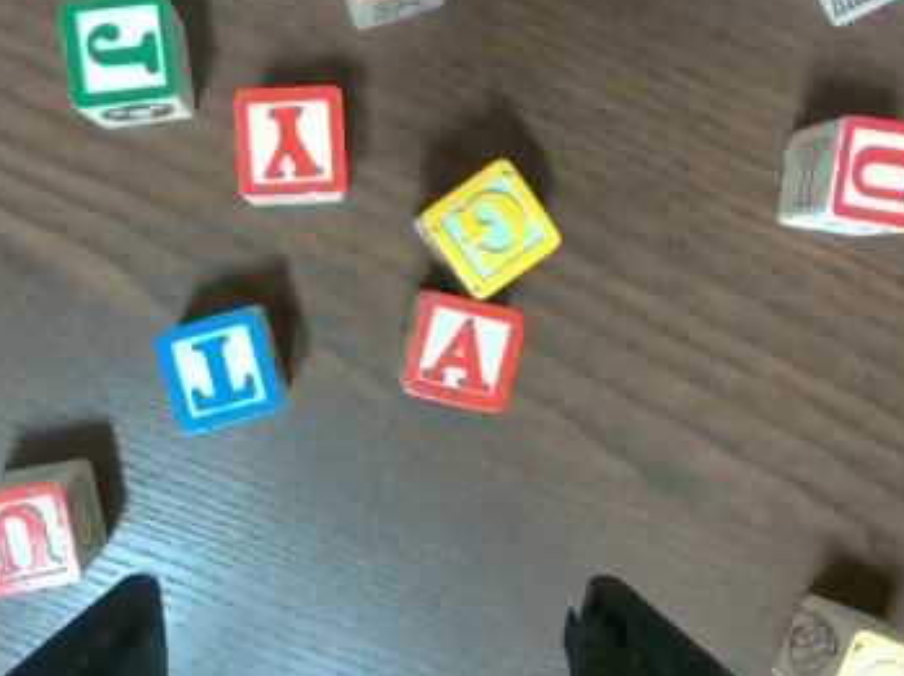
Q: What's the depth to the yellow cube at (488, 231)? Roughly is fine. Tell me briefly.
A: The yellow cube at (488, 231) sits about 24 cm away.
Q: Set the gripper width for the red-lettered cube at (291, 120): how wide is it? Roughly is fine. Tell me briefly.
A: The red-lettered cube at (291, 120): about 3 cm.
Q: From this photo, how wide is the yellow cube at (488, 231)? Roughly is fine. Tell me briefly.
A: I'd estimate 3 cm.
Q: How much is the width of the blue-faced cube at (221, 369)? Roughly is fine. Tell me briefly.
A: Approximately 3 cm.
